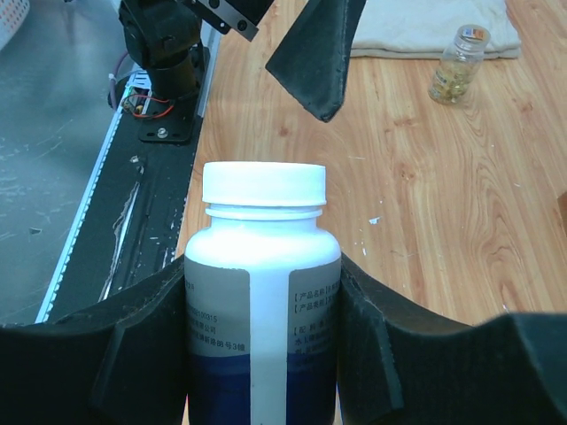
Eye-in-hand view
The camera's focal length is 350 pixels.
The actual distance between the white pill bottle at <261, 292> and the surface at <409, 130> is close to 44.3 centimeters.
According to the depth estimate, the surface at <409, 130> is 47.1 centimeters from the camera.
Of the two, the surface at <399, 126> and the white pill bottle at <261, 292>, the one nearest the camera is the white pill bottle at <261, 292>.
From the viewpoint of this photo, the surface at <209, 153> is 45.4 centimeters away.
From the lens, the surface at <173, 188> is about 42.8 centimeters away.
